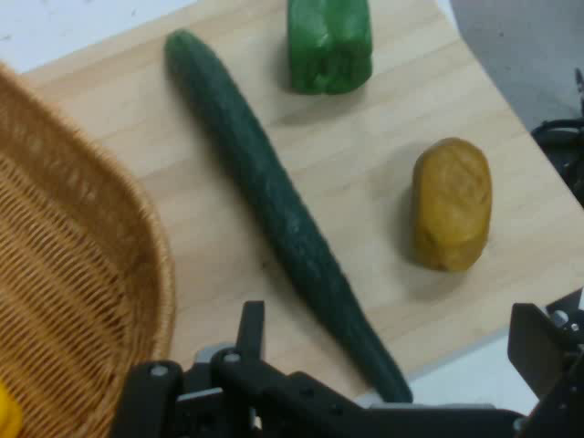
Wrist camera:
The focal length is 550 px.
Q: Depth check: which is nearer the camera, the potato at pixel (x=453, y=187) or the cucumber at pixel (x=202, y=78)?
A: The potato
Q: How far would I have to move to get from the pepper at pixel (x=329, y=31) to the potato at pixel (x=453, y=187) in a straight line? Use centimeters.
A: 13.9 cm
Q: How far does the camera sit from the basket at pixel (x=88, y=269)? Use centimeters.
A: 39.9 cm
